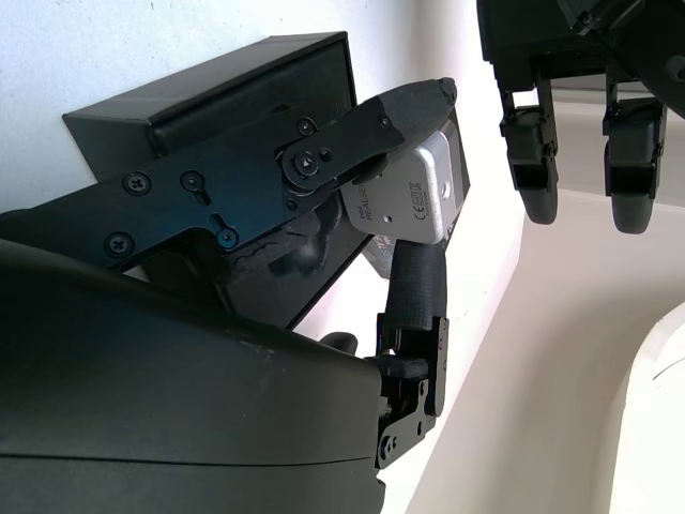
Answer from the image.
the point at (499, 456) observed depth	63.6cm
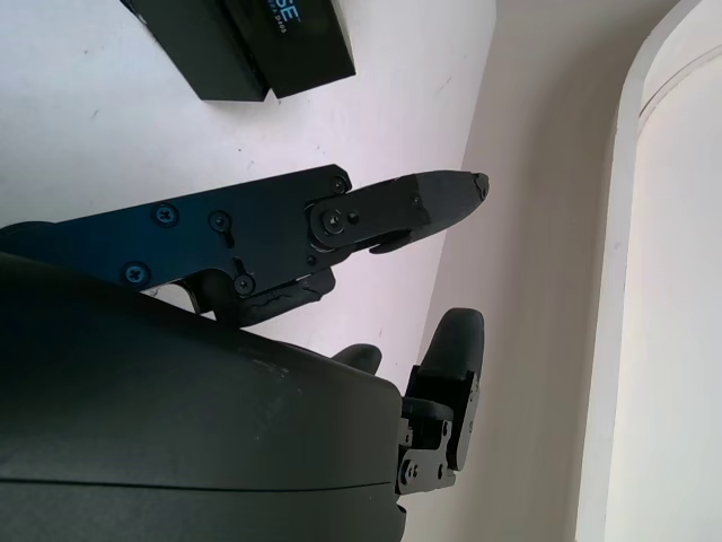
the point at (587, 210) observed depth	59.2cm
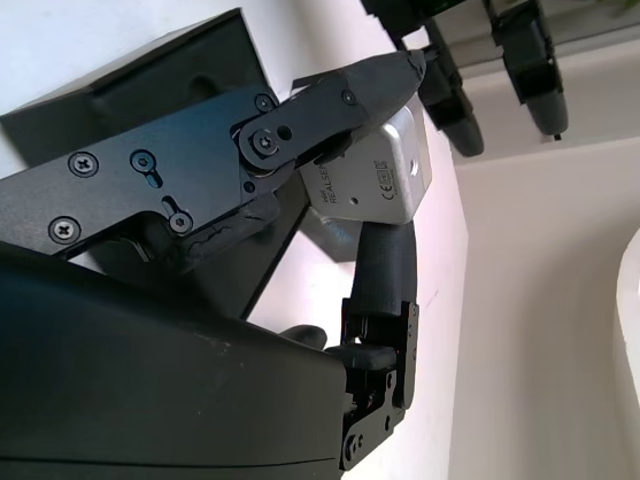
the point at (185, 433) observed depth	6.3cm
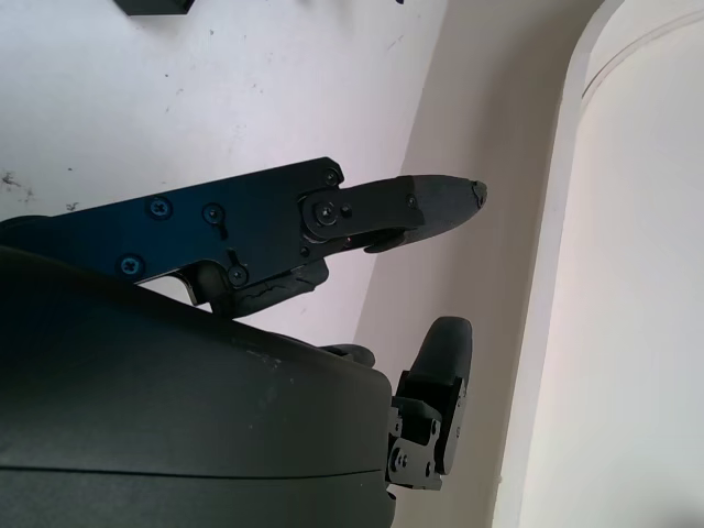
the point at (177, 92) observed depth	26.6cm
